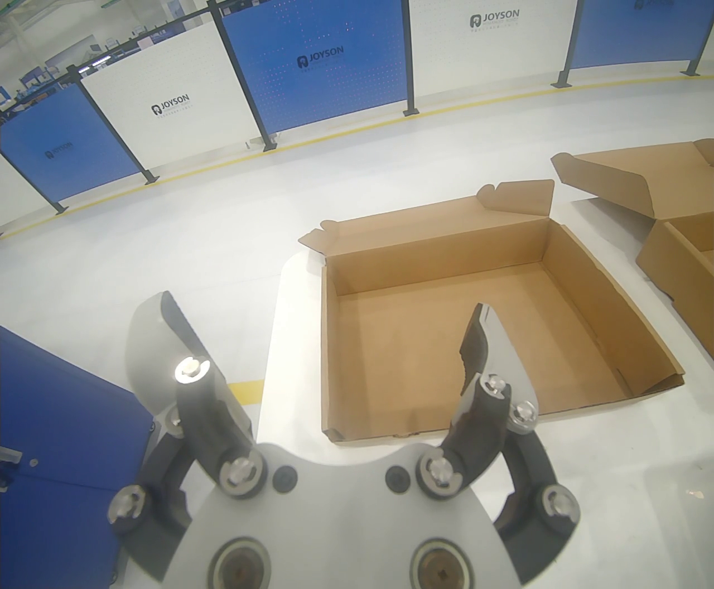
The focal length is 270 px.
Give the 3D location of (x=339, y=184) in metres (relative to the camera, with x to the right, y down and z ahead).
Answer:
(-0.051, -0.891, 2.180)

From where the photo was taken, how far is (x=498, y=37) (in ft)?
7.34

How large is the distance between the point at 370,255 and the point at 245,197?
2386mm

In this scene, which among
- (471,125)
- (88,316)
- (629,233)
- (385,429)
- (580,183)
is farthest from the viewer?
(471,125)

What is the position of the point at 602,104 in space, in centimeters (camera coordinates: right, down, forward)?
(232.0, -171.0, 217.3)

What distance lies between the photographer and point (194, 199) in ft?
8.62

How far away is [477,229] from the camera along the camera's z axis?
0.36 metres

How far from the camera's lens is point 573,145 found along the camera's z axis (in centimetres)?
183.8

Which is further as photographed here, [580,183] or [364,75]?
[364,75]

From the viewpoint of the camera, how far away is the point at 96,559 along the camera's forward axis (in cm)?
75.7

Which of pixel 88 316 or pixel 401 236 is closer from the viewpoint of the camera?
pixel 401 236

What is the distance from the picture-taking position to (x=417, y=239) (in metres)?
0.38

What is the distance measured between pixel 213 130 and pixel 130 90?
0.85 meters

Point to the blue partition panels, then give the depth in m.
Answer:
[319, 57], 2.368 m

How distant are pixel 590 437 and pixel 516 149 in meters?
2.37

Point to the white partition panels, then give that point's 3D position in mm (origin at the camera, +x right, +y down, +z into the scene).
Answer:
(172, 107), at (-1834, -1965, 2678)

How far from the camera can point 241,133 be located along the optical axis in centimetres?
297.2

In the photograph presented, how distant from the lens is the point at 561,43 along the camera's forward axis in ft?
7.30

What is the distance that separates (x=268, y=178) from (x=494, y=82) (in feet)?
8.15
